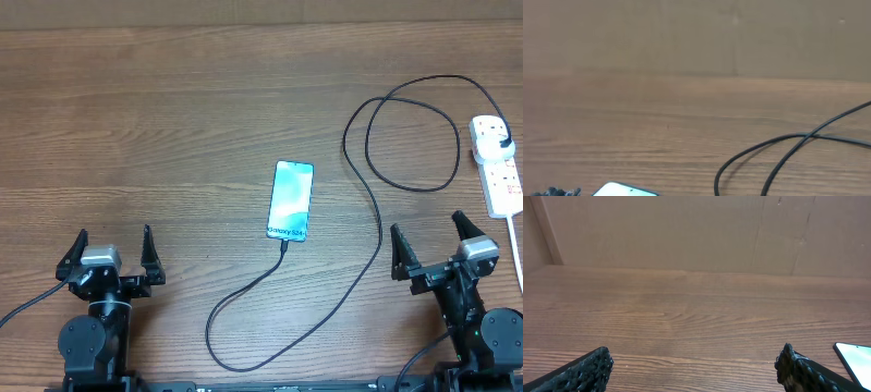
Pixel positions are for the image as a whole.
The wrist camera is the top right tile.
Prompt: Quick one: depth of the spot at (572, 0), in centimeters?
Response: Around 72.4cm.

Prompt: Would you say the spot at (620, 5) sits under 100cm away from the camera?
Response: yep

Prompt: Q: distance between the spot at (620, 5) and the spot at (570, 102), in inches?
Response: 8.4in or so.

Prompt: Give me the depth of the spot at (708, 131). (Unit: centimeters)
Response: Roughly 48.8cm.

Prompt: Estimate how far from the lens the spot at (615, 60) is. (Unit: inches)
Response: It's about 29.7in away.

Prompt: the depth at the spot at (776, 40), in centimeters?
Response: Depth: 60.3cm.

